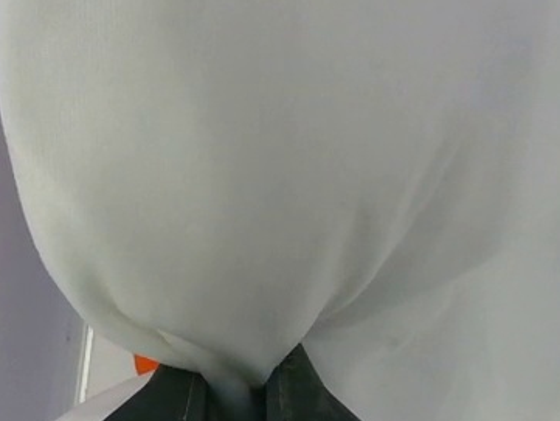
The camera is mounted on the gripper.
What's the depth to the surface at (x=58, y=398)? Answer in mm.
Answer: It's about 524 millimeters away.
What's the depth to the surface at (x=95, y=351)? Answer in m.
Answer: Roughly 0.471 meters from the viewpoint.
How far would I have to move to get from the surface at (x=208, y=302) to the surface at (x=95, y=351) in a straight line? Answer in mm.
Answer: The distance is about 385 millimeters.
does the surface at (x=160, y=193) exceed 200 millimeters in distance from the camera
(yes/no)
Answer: No.
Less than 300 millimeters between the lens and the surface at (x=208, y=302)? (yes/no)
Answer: Yes.
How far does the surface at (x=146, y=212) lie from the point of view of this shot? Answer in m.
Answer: Looks like 0.112 meters.
